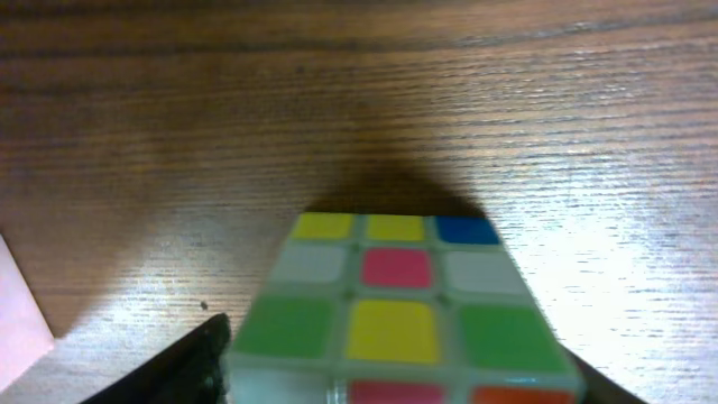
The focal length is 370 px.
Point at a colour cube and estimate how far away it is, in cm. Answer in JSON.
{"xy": [395, 319], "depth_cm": 7.1}
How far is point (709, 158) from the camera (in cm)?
9.4
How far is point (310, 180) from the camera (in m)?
0.105
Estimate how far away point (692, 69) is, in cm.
8.6
